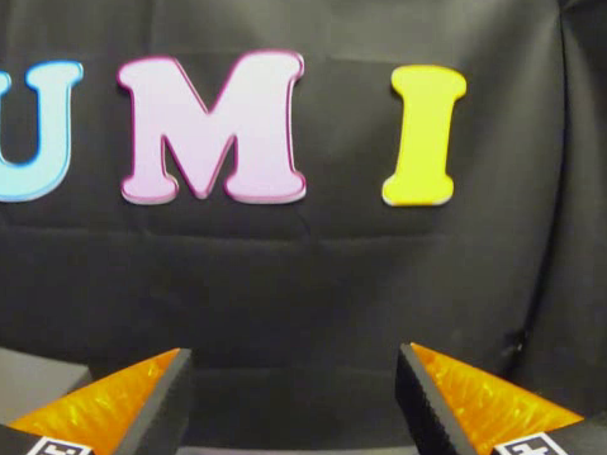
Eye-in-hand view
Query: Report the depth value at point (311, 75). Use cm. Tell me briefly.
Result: Close to 68.1 cm.
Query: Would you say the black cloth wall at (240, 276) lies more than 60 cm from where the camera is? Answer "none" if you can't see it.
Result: Yes
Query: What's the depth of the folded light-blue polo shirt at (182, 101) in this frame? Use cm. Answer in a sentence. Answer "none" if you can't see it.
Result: none
